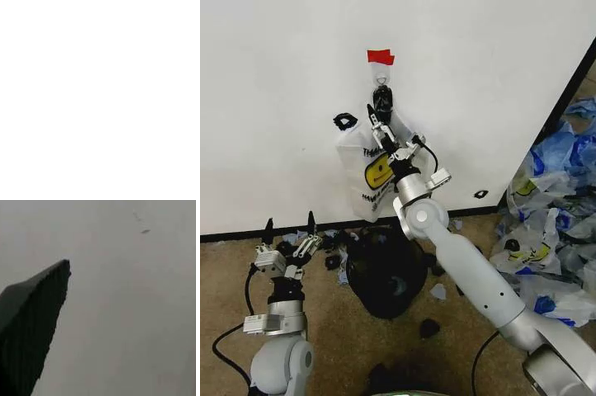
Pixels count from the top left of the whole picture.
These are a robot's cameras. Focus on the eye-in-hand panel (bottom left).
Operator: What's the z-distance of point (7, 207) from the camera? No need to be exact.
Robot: 0.36 metres
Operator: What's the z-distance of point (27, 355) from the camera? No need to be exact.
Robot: 0.09 metres
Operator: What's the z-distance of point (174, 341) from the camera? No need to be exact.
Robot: 0.37 metres
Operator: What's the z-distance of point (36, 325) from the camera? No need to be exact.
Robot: 0.10 metres
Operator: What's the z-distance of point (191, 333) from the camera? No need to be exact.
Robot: 0.36 metres
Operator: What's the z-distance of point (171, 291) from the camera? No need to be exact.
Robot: 0.35 metres
